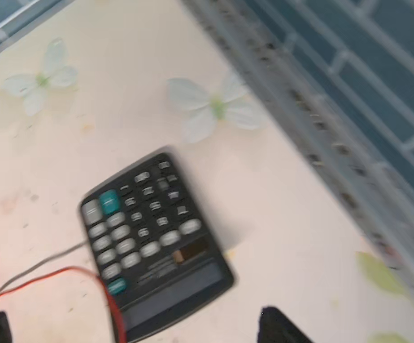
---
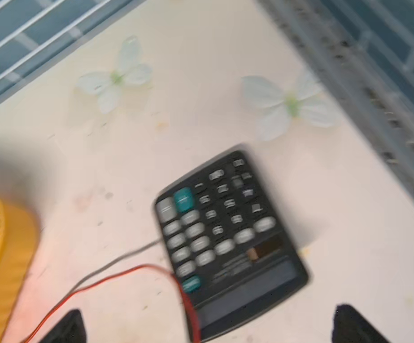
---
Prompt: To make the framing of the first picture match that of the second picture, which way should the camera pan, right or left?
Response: left

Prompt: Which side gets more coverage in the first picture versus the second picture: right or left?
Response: right

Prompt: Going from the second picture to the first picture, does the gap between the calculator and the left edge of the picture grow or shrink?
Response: shrink

